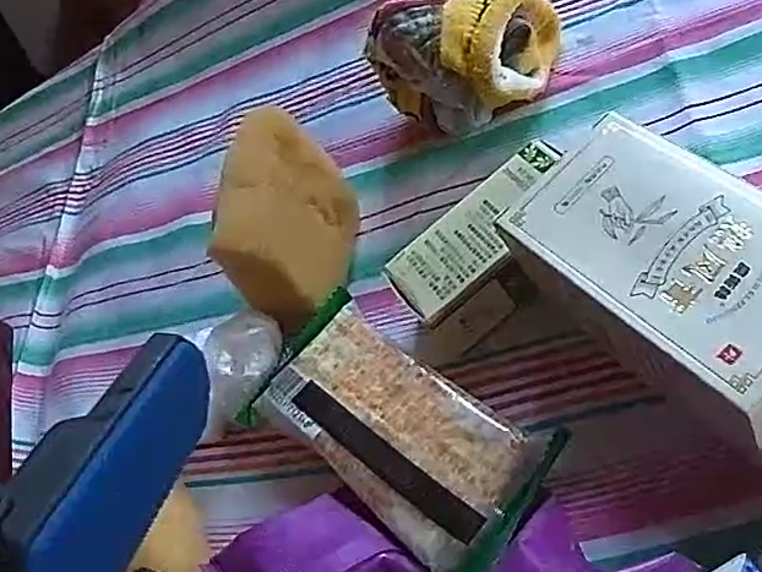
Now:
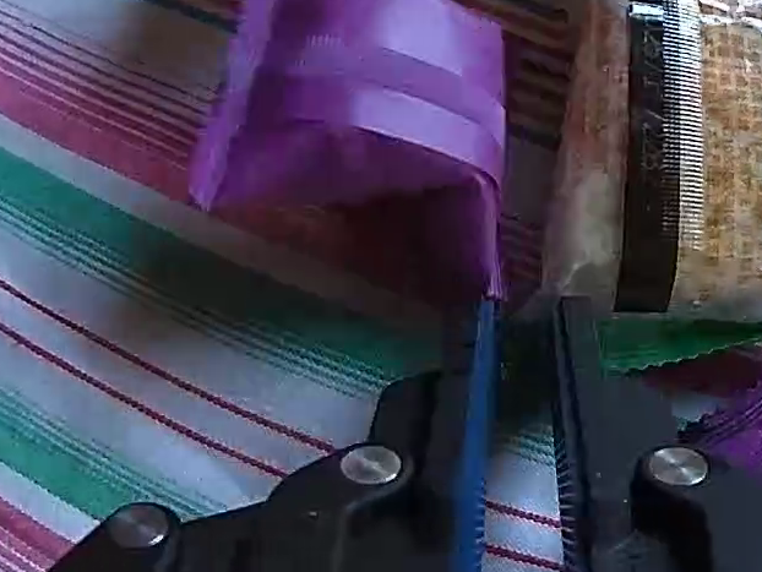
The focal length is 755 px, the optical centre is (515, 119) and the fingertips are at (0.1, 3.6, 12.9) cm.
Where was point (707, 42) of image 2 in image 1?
[377, 406]
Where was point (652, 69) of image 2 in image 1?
[366, 447]
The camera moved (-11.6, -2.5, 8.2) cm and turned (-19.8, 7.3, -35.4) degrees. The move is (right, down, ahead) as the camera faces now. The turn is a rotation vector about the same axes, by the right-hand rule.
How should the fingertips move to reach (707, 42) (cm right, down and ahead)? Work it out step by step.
Match in image 1: (377, 406)
Lens distortion: noticeable, but triangulation still works here
Corrected for the turn = (377, 406) rotated by (19.8, -7.3, 35.4) degrees = (224, -5)
Disparity in x = 224 - 707 = -483 px
Pixels from centre = 224 - 515 = -291 px
Depth = (focal length · move right - pixels from centre · move ahead) / disparity = (755 · (-11.6) - (-291) · 8.2) / (-483) = (-8758 - (-2386.2)) / (-483) = -6371.8 / (-483) = 13.2 cm
Right of the camera ≈ 3.5 cm
Down from the camera ≈ -1.4 cm
From the fingertips = (right, down, depth) - fingertips = (3.5, -1.4, 13.2) - (0.1, 3.6, 12.9) = (3.4, -5.0, 0.3) cm
If I closed now, would that point be between the fingertips? no
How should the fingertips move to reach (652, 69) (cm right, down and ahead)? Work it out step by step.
Match in image 1: (366, 447)
Lens distortion: noticeable, but triangulation still works here
Corrected for the turn = (366, 447) rotated by (19.8, -7.3, 35.4) degrees = (195, 21)
Disparity in x = 195 - 652 = -457 px
Pixels from centre = 195 - 515 = -320 px
Depth = (focal length · move right - pixels from centre · move ahead) / disparity = (755 · (-11.6) - (-320) · 8.2) / (-457) = (-8758 - (-2624)) / (-457) = -6134 / (-457) = 13.4 cm
Right of the camera = (x - centre x) · depth / focal length = (652 - 515) · 13.4 / 755 = 2.4 cm
Down from the camera = (y - centre y) · depth / focal length = (69 - 119) · 13.4 / 755 = -0.9 cm
From the fingertips = (right, down, depth) - fingertips = (2.4, -0.9, 13.4) - (0.1, 3.6, 12.9) = (2.3, -4.5, 0.5) cm
If I closed now, would that point be between the fingertips? no
